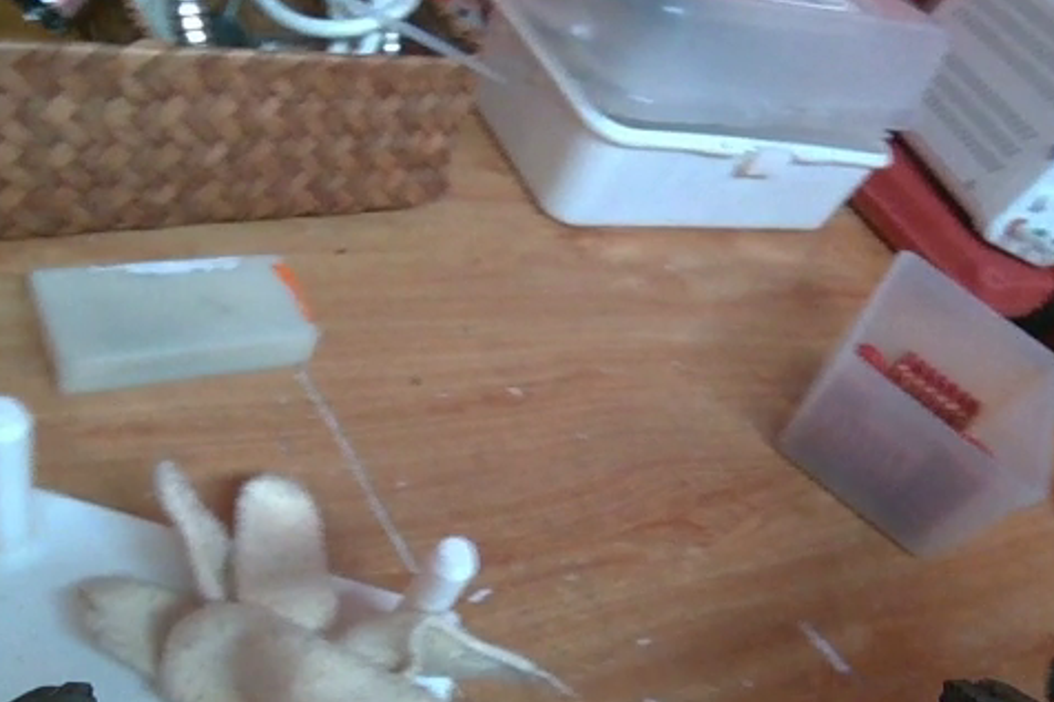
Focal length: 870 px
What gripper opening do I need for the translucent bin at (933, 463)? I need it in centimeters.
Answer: 10.9 cm.
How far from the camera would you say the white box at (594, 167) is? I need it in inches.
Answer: 18.4 in.
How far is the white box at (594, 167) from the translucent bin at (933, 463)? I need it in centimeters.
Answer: 22.8 cm.
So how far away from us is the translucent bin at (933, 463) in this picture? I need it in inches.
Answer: 15.6 in.
